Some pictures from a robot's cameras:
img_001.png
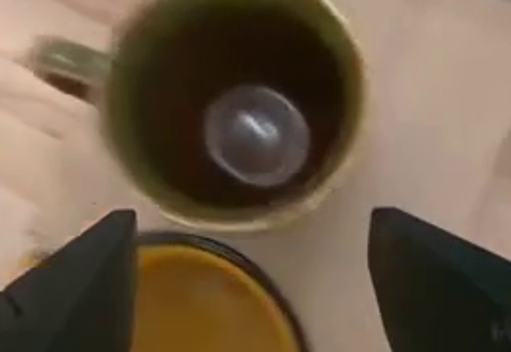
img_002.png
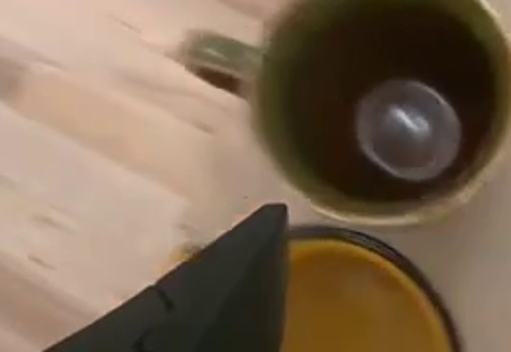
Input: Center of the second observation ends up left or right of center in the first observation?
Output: left
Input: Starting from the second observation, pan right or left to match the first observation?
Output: right
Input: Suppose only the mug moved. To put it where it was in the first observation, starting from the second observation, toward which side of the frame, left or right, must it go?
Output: left
